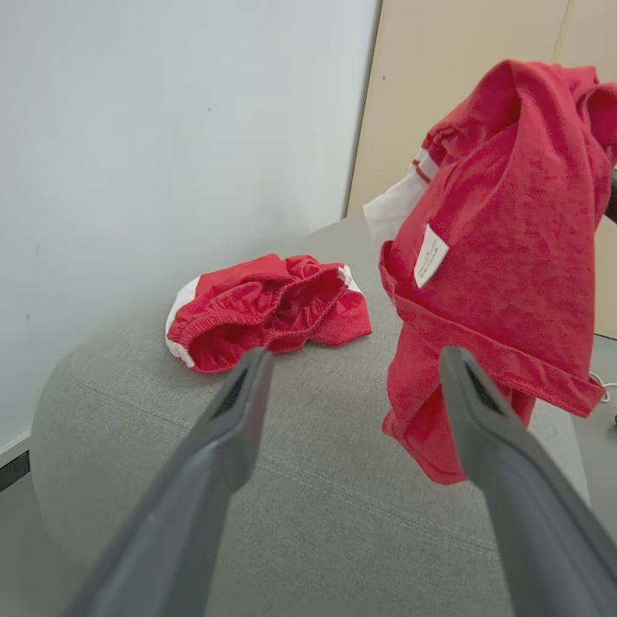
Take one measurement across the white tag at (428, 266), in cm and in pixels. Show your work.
True size ≈ 2.4 cm
Endpoints: (424, 284), (437, 235)
Apparent size = √((437 - 424)² + (284 - 235)²) = 51 px
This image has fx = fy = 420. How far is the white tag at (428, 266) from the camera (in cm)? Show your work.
Distance = focal length · true size / apparent size = 420 · 2.4 / 51 = 19.8 cm
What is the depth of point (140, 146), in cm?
68.0
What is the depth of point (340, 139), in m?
1.410
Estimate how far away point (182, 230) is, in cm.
83.3
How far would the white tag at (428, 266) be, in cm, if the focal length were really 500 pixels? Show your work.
Distance = focal length · true size / apparent size = 500 · 2.4 / 51 = 23.5 cm
